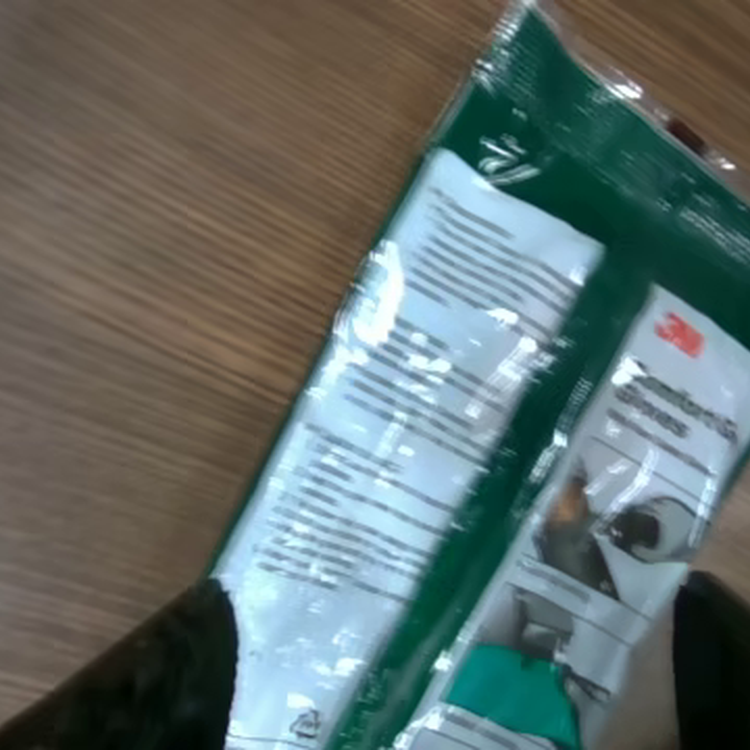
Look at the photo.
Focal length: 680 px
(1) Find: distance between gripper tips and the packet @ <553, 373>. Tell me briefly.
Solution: I estimate 0.101 m.
